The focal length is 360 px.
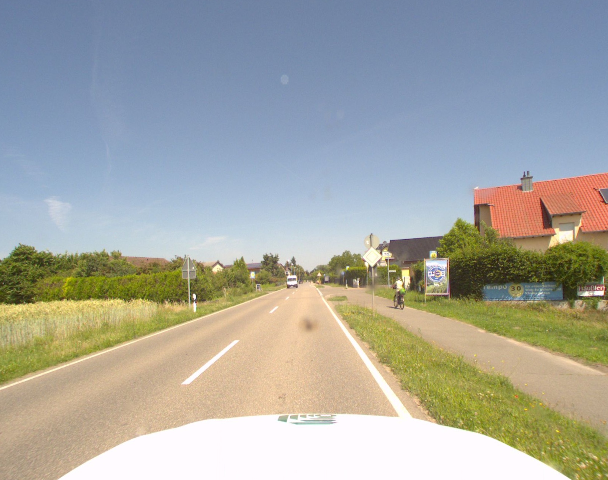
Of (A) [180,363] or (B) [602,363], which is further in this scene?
(B) [602,363]

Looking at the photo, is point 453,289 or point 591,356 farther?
point 453,289

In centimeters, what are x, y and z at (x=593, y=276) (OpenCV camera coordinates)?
(1481, 194, 1846)

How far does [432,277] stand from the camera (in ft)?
72.3

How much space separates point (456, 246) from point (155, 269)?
88.0 ft

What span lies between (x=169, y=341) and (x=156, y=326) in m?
3.06

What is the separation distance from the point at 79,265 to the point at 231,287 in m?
16.2

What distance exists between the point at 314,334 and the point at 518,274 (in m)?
15.2

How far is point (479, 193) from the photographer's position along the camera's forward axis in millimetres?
34888

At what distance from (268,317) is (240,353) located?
297 inches

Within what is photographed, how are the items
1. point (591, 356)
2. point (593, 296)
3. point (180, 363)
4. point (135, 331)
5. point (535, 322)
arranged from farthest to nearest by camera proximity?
point (593, 296)
point (535, 322)
point (135, 331)
point (591, 356)
point (180, 363)

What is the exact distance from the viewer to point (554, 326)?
1164 centimetres

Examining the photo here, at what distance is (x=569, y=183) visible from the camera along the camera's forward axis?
3171 cm

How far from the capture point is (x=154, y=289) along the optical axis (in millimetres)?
31180

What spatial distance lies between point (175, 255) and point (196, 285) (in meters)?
7.66

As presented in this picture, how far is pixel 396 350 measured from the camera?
6913mm

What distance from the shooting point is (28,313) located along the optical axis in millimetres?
10439

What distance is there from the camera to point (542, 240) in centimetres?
2795

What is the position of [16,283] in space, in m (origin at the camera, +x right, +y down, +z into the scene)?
(-32.33, 4.94, 39.89)

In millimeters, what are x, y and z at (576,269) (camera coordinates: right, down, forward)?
(13878, 1577, 18442)

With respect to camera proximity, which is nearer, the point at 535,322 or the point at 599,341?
the point at 599,341

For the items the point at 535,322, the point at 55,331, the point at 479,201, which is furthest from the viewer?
the point at 479,201

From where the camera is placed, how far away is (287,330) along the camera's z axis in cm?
1072
